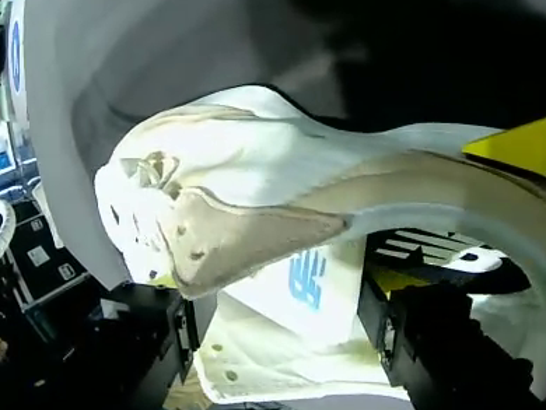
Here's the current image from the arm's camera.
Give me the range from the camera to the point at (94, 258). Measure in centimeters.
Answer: Around 50.4 cm.
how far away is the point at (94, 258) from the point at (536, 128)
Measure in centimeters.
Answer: 63.3 cm
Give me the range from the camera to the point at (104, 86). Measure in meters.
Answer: That's 0.260 m.
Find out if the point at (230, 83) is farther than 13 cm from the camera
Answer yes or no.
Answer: Yes.
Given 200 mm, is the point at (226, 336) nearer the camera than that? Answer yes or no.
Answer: Yes.
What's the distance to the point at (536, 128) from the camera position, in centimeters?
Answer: It's about 6.1 cm away.
